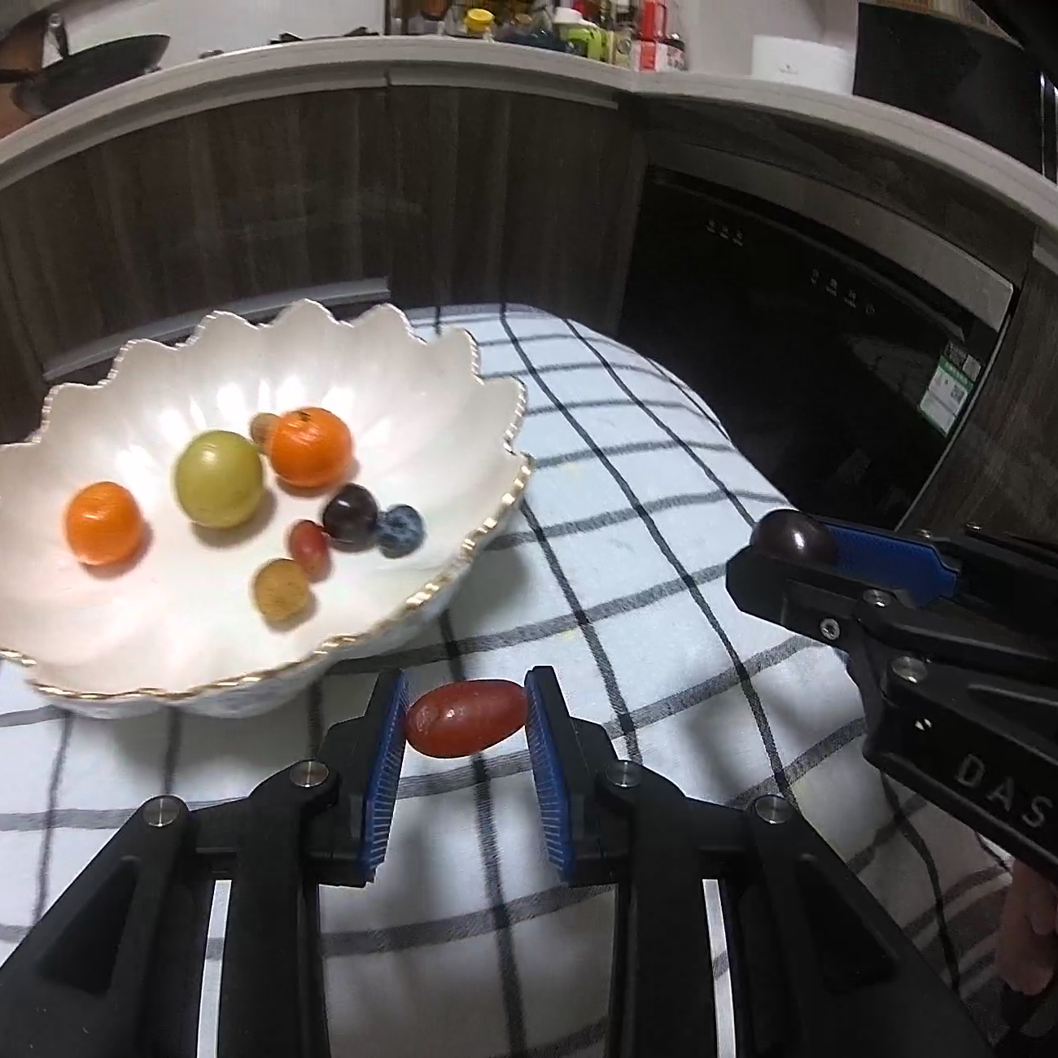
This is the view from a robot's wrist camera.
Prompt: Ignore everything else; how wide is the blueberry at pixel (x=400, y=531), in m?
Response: approximately 0.022 metres

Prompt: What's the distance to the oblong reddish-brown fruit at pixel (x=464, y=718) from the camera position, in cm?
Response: approximately 11.0 centimetres

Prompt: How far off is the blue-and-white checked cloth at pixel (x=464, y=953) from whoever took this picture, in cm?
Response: approximately 12.1 centimetres

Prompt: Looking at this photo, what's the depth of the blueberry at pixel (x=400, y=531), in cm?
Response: approximately 21.7 centimetres

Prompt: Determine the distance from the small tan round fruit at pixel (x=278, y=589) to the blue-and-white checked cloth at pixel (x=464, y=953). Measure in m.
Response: approximately 0.148 metres

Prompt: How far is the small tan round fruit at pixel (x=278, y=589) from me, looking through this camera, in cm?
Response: approximately 18.5 centimetres

